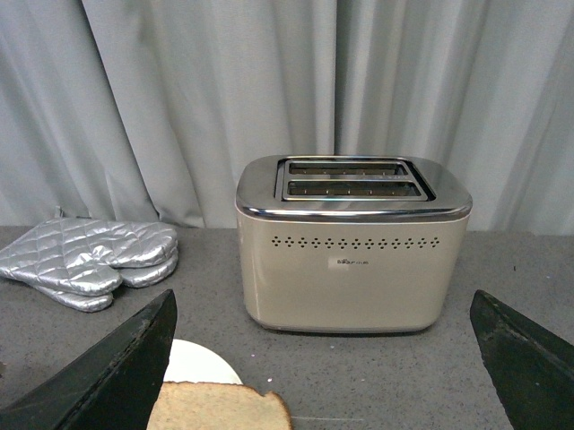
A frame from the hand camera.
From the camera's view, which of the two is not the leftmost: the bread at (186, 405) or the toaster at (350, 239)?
the toaster
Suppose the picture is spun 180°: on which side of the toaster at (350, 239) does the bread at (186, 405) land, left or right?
right
